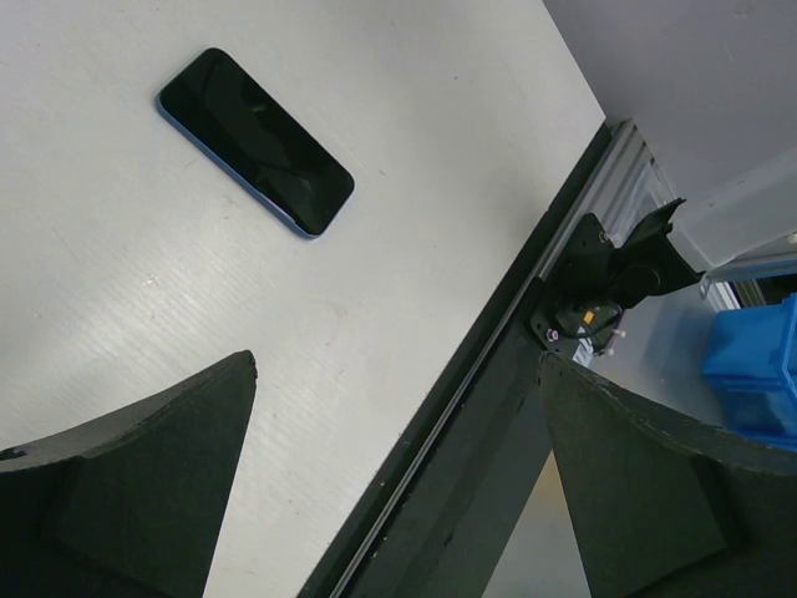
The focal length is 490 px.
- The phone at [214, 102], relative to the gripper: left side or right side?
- Left
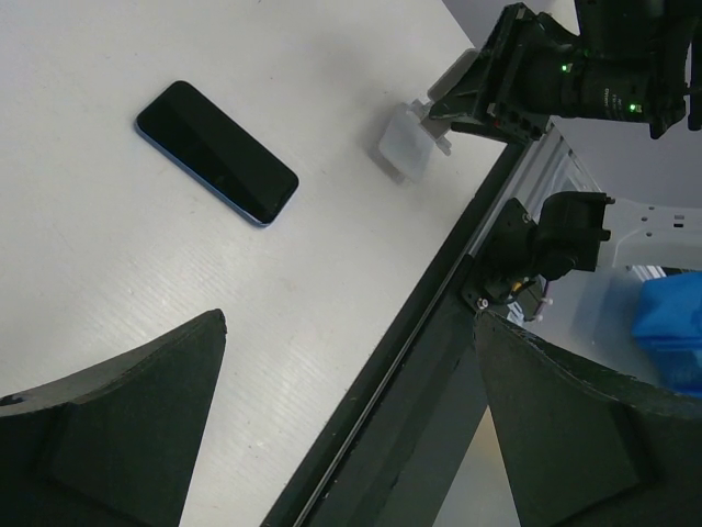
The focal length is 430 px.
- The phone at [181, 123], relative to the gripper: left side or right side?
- Left
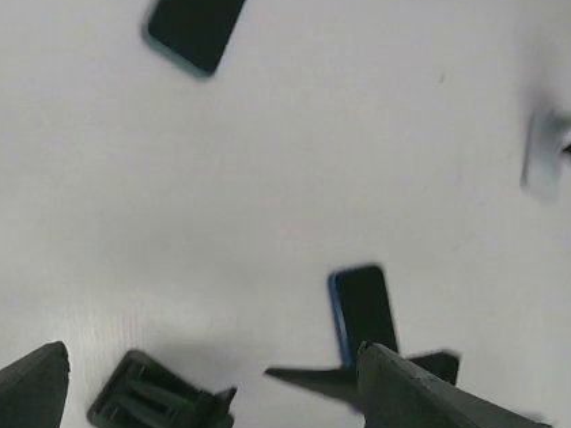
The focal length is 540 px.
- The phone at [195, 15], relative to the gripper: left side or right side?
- Left
